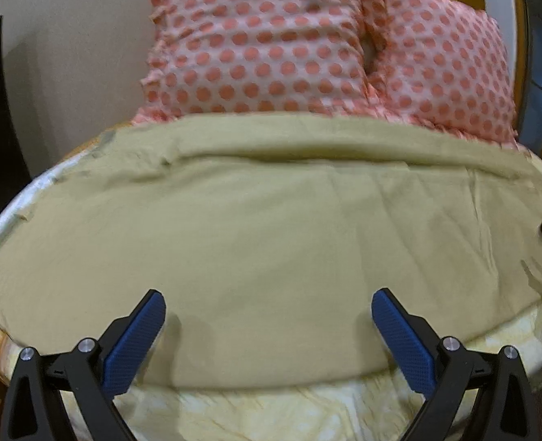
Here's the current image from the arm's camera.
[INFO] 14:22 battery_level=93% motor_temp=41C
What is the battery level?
93%
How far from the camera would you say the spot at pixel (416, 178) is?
21.8 cm.
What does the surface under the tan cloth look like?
It is pale yellow with a faint, lighter pattern.
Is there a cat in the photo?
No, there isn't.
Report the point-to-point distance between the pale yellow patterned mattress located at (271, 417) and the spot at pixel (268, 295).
6.2 cm.
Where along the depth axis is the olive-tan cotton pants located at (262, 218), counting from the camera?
17.4 cm.
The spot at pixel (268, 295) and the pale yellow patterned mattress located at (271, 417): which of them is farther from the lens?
The spot at pixel (268, 295).
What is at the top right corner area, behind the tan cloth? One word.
Pillow
